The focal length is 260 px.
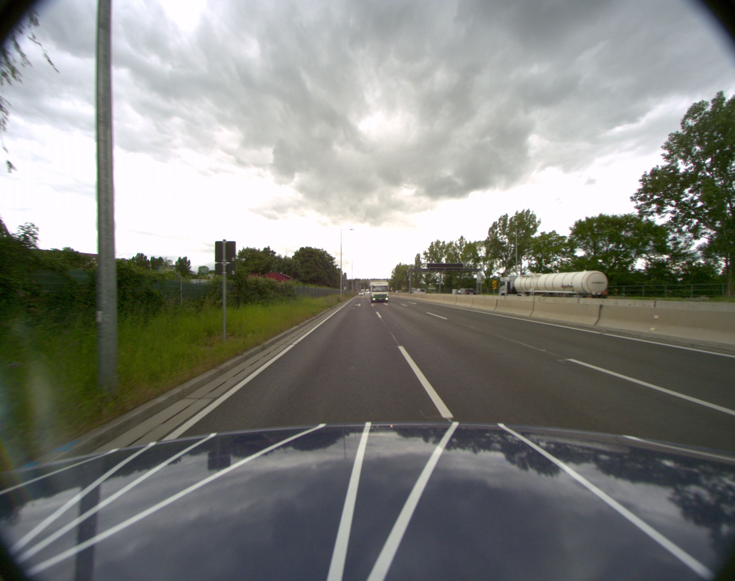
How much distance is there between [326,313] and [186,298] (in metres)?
10.1

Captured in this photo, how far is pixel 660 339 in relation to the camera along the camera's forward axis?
22.5 ft

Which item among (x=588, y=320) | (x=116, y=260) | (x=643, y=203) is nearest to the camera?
(x=116, y=260)

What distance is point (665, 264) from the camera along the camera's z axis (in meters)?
31.6

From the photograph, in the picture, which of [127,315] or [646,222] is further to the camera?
[646,222]

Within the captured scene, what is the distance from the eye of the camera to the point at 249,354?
22.0 ft

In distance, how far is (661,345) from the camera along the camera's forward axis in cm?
655

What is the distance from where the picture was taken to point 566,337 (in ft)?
26.3

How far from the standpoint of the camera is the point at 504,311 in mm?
14900

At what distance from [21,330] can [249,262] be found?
173 ft

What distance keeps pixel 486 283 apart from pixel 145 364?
228 feet

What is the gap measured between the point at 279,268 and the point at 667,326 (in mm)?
49990

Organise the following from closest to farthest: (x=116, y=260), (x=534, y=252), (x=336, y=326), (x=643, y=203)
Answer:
(x=116, y=260) < (x=336, y=326) < (x=643, y=203) < (x=534, y=252)

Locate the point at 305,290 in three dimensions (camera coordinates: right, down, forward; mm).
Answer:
(-7860, -329, 32002)

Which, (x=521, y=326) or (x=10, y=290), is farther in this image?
(x=521, y=326)

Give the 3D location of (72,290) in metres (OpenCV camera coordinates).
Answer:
(-7.69, -0.08, 6.69)

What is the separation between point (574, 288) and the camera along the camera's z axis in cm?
2408

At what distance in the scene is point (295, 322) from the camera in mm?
11755

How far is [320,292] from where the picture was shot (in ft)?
138

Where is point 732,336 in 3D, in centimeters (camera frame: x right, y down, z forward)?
(807, 95, 573)

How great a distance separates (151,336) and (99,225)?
158 inches

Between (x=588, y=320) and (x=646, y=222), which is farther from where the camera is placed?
(x=646, y=222)

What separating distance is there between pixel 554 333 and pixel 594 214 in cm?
3718
